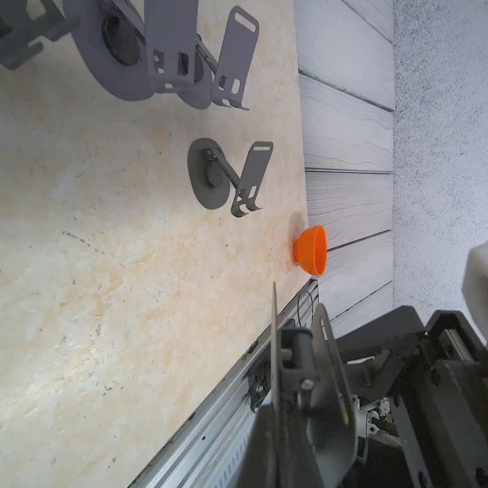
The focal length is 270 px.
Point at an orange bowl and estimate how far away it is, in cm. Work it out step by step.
Position in the image: (313, 249)
Endpoints: (310, 227), (310, 274)
Size in pixels = 274 - 227 = 47 px
True size ≈ 10.0 cm
Distance from the camera = focal length * true size / size in pixels = 270 * 10.0 / 47 = 57.4 cm
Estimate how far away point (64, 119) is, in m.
0.199
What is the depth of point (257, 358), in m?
0.468
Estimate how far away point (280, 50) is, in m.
0.546
